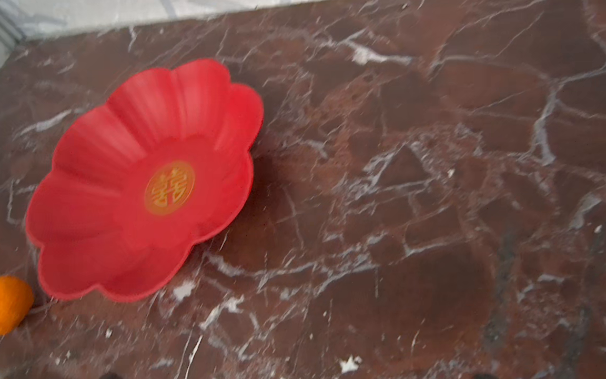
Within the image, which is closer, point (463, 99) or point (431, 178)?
point (431, 178)

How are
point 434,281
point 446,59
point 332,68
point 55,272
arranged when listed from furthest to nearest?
point 332,68
point 446,59
point 55,272
point 434,281

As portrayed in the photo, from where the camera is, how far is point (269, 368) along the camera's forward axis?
0.271 metres

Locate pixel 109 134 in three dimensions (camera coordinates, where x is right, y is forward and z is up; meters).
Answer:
(-0.225, 0.405, 0.060)

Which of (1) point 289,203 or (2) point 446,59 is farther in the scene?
(2) point 446,59

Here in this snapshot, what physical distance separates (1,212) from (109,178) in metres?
0.175

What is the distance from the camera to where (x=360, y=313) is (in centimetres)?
27.1

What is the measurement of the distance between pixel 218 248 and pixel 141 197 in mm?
118

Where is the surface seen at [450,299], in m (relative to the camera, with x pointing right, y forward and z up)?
(0.105, 0.260, -0.074)

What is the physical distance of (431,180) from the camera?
0.306 metres

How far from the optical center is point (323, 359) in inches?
10.36

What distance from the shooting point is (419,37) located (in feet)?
1.268

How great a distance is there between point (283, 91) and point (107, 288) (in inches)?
9.99

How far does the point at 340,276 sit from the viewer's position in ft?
0.948

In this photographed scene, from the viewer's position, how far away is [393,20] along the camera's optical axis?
0.410 metres

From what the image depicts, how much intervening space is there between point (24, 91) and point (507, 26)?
69.4 cm

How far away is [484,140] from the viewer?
0.310 m

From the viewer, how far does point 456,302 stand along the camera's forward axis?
258mm

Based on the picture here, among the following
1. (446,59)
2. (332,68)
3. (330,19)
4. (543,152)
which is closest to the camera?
(543,152)

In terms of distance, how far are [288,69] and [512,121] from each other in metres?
0.239

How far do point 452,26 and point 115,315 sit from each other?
0.432 m

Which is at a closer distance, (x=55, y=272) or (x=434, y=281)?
(x=434, y=281)

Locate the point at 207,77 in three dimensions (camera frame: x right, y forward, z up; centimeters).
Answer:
(-10.5, 38.5, 11.5)
